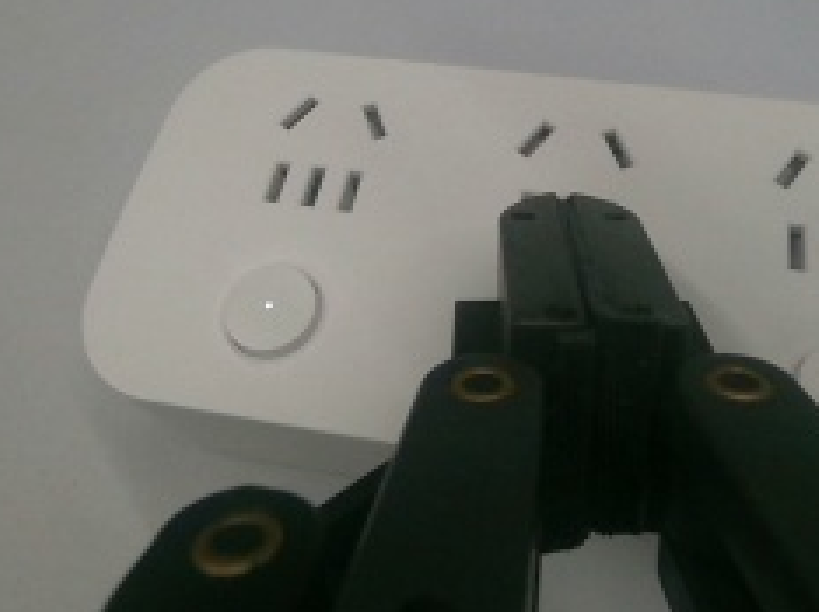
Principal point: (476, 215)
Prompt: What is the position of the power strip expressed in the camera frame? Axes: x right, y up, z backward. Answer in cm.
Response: -1.2, 0.0, -12.5

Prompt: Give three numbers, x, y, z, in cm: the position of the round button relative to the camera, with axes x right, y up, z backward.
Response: -3.1, -1.4, -11.6

